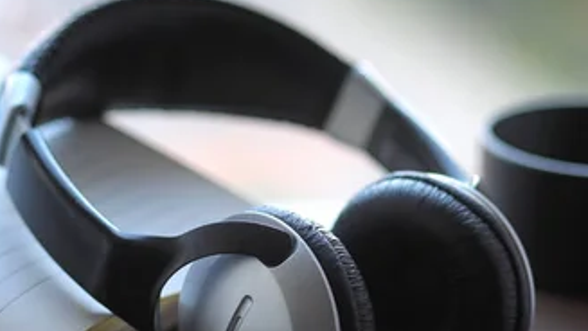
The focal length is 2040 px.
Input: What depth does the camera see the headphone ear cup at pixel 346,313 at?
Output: ~59.5cm
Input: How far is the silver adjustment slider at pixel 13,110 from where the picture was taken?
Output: ~68.0cm
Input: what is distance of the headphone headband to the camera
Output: ~76.8cm
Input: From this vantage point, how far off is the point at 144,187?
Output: ~73.4cm
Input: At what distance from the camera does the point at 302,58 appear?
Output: ~75.8cm
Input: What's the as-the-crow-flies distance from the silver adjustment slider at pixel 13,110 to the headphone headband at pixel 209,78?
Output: ~11.3cm
